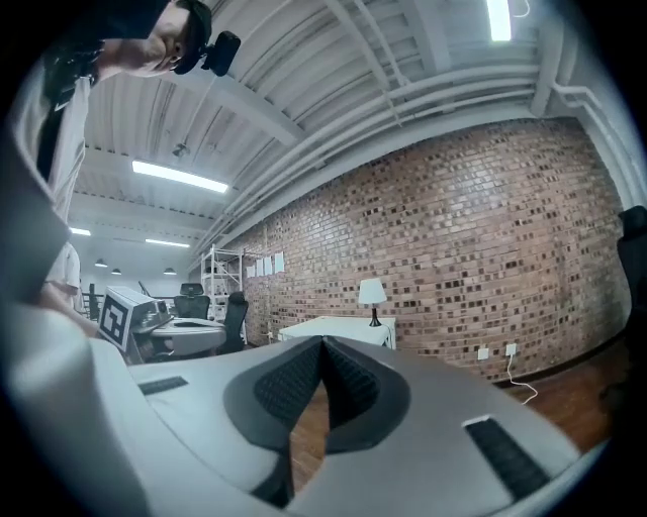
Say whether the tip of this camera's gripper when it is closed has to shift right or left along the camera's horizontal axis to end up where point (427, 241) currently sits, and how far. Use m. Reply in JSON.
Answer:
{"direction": "right", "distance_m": 0.833}

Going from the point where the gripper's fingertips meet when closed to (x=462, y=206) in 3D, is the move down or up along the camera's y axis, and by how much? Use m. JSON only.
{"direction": "up", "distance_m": 0.445}

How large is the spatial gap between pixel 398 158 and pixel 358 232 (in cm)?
85.6

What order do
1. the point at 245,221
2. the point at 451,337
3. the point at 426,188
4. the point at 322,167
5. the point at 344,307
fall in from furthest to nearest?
the point at 245,221
the point at 322,167
the point at 344,307
the point at 426,188
the point at 451,337

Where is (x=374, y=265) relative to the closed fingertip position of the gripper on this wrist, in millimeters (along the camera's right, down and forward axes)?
(460, 27, 1222)

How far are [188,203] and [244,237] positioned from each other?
1386mm

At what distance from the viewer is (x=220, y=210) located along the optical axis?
2.887 m

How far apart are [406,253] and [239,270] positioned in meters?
2.772

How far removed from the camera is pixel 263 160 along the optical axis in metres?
1.838

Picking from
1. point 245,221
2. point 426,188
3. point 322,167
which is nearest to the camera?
point 426,188

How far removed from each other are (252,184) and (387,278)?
6.472 ft

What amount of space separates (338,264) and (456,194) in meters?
1.243

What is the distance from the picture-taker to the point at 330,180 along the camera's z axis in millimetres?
1699

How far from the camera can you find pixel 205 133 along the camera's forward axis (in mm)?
1206

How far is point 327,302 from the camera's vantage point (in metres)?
1.576

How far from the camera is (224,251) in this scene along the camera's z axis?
2501mm

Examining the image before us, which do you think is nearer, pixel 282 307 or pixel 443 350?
pixel 443 350

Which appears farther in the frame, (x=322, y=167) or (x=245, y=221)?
(x=245, y=221)

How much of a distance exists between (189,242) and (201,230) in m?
1.663

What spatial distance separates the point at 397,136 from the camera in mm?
1242

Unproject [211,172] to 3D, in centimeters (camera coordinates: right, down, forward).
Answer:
(-168.7, -126.6, 181.4)

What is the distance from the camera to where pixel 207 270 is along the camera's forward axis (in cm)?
252.5

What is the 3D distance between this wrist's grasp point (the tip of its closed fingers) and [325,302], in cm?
154.8

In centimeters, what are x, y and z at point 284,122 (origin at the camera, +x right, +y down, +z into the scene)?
(-38.8, -131.5, 119.0)

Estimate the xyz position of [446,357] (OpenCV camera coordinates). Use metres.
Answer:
(0.958, 0.800, 0.870)

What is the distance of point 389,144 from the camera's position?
1293 mm
